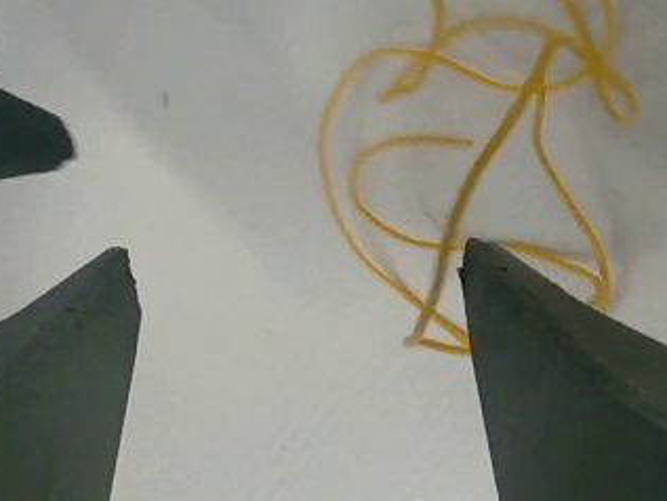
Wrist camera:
So how much further back is the spot at (x=207, y=167) than the spot at (x=362, y=139), then?
0.045 metres
Which is further off, the spot at (x=598, y=499) or the spot at (x=392, y=342)?
The spot at (x=392, y=342)
I'd like the distance from the camera to the spot at (x=663, y=497).
0.071 metres
Is the spot at (x=529, y=146) nearer the camera than the spot at (x=276, y=222), or is it the reverse?
The spot at (x=529, y=146)
